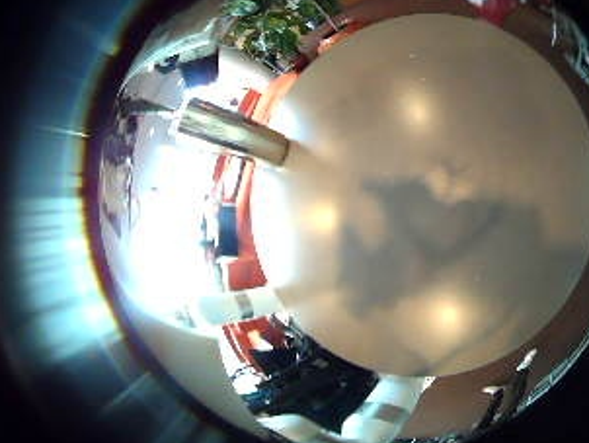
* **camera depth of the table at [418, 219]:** 12.9 cm
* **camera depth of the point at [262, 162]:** 38.1 cm
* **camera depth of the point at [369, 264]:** 18.7 cm
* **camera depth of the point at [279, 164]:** 39.3 cm
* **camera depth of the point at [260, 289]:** 52.4 cm
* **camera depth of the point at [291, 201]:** 34.6 cm
